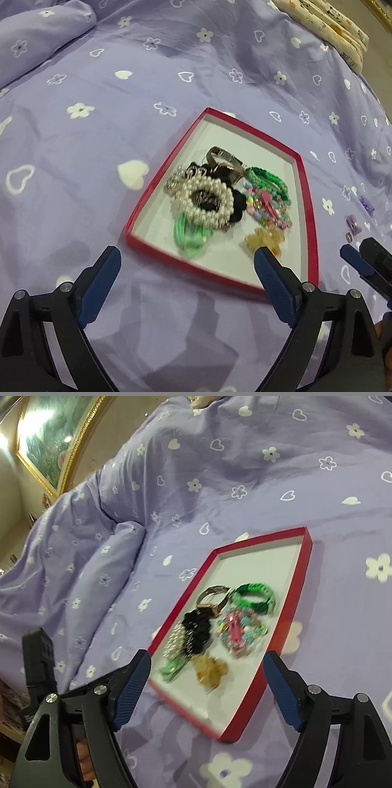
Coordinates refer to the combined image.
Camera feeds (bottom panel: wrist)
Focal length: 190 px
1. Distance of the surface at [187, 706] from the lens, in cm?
19.5 cm, roughly.
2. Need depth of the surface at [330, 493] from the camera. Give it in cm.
24.1 cm, roughly.
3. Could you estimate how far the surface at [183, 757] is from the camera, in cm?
The depth is 12.4 cm.
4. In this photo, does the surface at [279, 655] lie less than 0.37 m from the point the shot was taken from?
Yes.
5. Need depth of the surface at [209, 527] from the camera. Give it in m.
Estimated at 0.472 m.
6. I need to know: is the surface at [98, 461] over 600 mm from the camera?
Yes.
